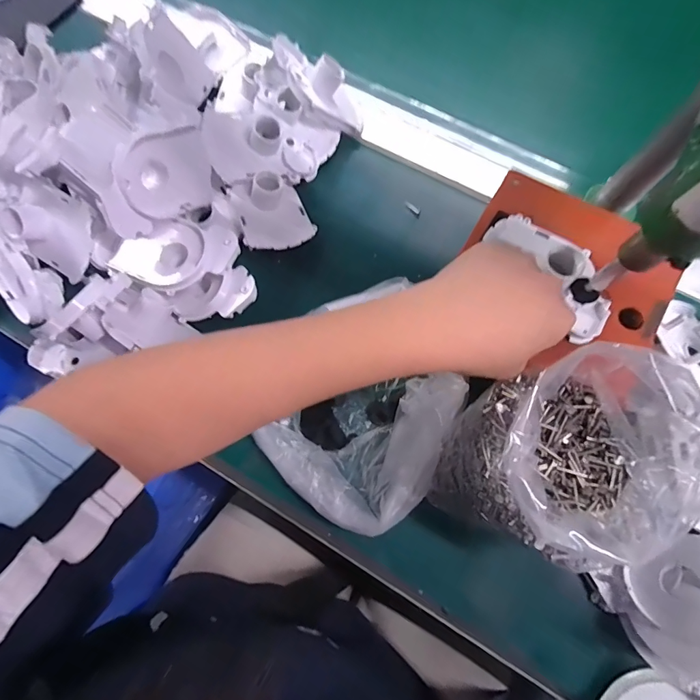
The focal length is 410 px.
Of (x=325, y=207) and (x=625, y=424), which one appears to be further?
(x=325, y=207)

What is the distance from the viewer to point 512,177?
329mm

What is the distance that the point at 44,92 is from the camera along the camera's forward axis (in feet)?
1.113

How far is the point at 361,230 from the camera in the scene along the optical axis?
15.66 inches

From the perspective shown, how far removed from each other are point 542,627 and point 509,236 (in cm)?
31.1

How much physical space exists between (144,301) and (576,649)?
1.422 ft

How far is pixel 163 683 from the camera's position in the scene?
181 mm

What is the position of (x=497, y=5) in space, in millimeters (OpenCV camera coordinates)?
(549, -1279, 1507)

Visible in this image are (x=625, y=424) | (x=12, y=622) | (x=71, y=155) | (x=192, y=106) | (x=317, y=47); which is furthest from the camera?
(x=317, y=47)

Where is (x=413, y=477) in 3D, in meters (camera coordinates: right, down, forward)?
(0.047, 0.096, 0.305)

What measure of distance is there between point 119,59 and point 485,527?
51.8 centimetres

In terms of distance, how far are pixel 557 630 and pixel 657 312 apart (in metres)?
0.259

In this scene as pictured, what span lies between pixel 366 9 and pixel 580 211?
5.335 feet

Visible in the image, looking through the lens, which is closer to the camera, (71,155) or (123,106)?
(71,155)

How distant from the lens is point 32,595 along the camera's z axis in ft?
0.562

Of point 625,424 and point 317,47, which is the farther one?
point 317,47

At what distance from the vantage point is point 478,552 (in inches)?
13.51

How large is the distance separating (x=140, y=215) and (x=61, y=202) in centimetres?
6.5

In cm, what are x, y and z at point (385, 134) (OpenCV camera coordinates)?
(3.8, -22.8, 42.8)

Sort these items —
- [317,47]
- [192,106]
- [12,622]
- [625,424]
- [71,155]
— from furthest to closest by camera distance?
[317,47] > [192,106] > [71,155] > [625,424] > [12,622]

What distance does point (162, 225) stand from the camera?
1.121ft

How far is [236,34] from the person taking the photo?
0.422 metres

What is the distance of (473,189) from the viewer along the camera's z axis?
406 mm
